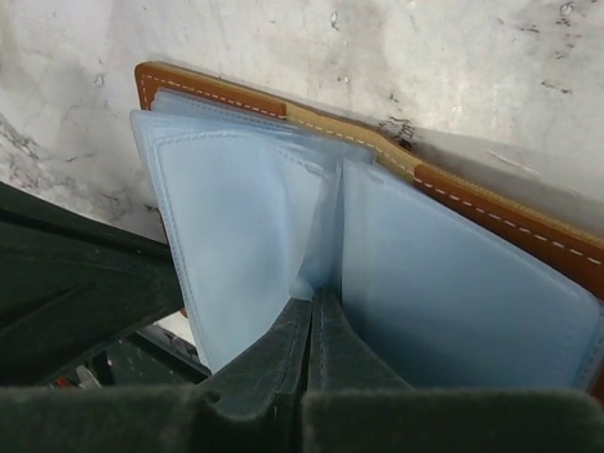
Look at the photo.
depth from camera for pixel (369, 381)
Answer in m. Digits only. 0.079
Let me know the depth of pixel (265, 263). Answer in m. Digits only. 0.150
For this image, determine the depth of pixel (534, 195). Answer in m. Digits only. 0.098
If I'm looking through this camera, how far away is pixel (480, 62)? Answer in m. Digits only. 0.095
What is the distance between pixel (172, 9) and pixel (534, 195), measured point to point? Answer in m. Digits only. 0.109
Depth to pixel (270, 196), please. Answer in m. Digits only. 0.137
